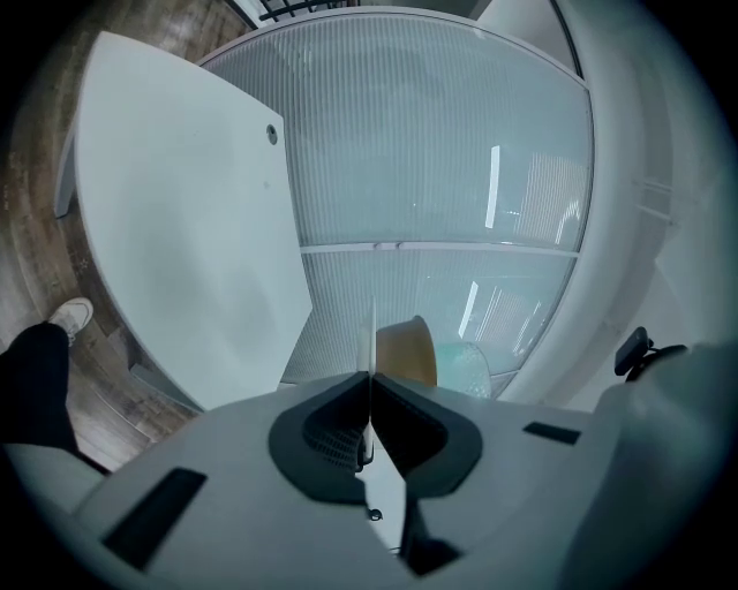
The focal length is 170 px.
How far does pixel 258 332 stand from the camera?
1.333ft

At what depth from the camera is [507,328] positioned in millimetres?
1001

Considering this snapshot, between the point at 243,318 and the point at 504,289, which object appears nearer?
the point at 243,318

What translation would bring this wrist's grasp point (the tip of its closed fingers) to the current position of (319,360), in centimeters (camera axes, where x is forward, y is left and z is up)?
(101.8, 35.1, -41.3)

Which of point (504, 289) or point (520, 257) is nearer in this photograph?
point (520, 257)

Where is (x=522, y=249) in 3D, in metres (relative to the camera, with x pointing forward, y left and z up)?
(0.724, -0.799, 0.225)

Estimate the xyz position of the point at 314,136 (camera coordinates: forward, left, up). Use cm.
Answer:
(52.3, 21.6, 60.5)

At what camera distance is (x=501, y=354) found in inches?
44.19

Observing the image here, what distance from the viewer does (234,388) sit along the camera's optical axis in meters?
0.292

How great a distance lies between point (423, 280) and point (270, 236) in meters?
0.682

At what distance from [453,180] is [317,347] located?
1.159m

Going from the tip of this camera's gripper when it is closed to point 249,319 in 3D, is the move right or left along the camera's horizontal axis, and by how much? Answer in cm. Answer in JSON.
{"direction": "left", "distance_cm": 30.2}

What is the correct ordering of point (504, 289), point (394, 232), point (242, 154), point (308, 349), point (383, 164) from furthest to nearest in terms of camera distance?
1. point (308, 349)
2. point (504, 289)
3. point (394, 232)
4. point (383, 164)
5. point (242, 154)

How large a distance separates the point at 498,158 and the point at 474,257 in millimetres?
471

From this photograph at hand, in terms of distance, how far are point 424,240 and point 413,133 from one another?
1.462 feet

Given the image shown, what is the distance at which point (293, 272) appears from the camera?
623 millimetres

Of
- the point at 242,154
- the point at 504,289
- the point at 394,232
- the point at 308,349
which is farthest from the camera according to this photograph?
the point at 308,349

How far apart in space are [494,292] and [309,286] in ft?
3.309

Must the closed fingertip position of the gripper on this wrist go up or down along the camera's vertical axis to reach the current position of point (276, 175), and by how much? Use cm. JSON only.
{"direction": "up", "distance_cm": 42.8}

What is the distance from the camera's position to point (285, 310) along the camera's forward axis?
55.5 cm

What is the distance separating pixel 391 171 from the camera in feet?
1.963

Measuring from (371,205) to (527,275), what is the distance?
0.960m

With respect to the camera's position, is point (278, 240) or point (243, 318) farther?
point (278, 240)

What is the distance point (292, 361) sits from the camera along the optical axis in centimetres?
114.7

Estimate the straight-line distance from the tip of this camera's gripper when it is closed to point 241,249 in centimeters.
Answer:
41.6

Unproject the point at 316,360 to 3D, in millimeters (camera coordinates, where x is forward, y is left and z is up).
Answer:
(1128, 368, -468)

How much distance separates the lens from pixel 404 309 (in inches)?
36.25
